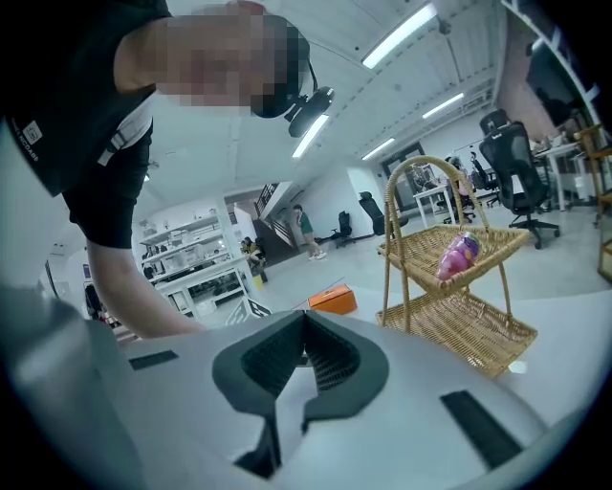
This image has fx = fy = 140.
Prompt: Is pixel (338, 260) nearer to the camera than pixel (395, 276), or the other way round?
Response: pixel (395, 276)

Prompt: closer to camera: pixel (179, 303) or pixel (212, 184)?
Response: pixel (179, 303)

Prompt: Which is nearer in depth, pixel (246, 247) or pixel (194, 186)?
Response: pixel (194, 186)

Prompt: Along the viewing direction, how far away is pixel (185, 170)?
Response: 7.4 feet

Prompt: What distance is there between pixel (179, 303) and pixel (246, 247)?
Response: 8.9 feet

